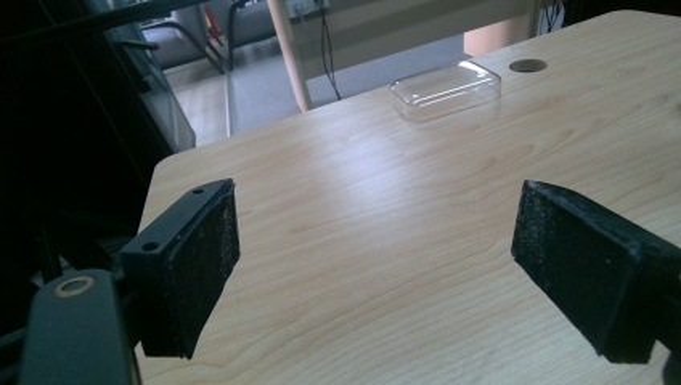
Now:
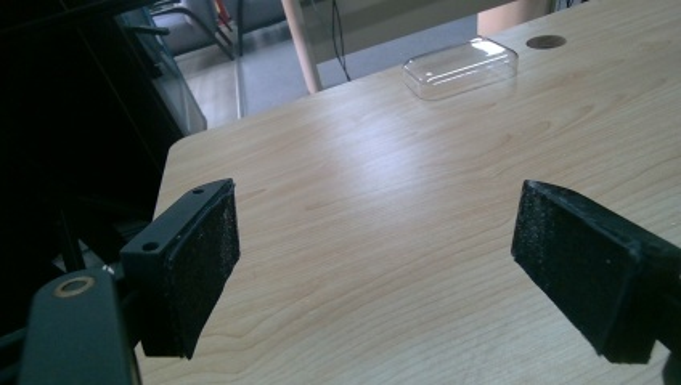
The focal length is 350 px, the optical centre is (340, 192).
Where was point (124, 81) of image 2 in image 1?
[111, 95]
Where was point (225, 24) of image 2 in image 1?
[216, 39]
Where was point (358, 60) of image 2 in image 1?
[348, 76]
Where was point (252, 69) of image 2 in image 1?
[242, 84]
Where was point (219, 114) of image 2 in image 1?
[208, 128]
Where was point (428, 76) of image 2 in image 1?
[414, 98]
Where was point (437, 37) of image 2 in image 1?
[425, 55]
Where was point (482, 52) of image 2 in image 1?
[466, 74]
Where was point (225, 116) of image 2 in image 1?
[214, 130]
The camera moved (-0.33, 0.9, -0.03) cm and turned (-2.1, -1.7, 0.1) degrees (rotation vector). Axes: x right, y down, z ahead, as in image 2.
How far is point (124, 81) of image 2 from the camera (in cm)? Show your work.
Match in image 1: (111, 95)
Lens distortion: small
Corrected for the turn = (111, 95) rotated by (2.1, 1.7, -0.1) degrees = (123, 83)
Parallax in y = 83 - 81 = 2 px, too small to triangulate
Depth: about 112.5 cm
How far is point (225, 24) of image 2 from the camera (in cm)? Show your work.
Match in image 1: (216, 39)
Lens distortion: small
Corrected for the turn = (216, 39) rotated by (2.1, 1.7, -0.1) degrees = (225, 25)
Parallax in y = 25 - 24 = 1 px, too small to triangulate
Depth: about 300.1 cm
